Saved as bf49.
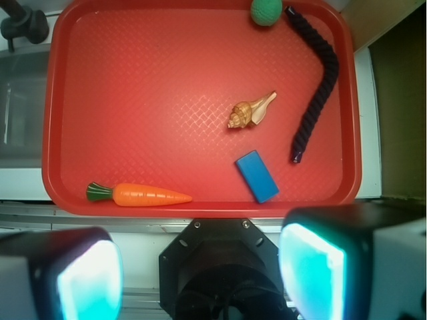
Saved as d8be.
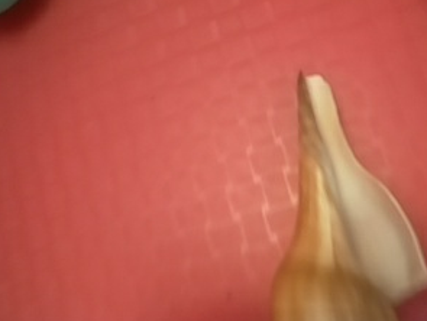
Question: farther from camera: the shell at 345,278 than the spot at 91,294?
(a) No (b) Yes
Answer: a

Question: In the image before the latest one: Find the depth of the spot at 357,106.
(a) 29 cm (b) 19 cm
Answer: a

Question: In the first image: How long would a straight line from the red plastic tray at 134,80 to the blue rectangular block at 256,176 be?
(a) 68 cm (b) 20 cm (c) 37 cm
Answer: b

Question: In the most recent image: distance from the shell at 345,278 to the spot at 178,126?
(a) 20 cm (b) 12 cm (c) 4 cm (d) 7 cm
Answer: d

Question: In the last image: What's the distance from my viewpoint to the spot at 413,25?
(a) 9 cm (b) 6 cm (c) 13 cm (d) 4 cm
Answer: c

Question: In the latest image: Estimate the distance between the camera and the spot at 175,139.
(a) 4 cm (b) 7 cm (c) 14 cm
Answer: c

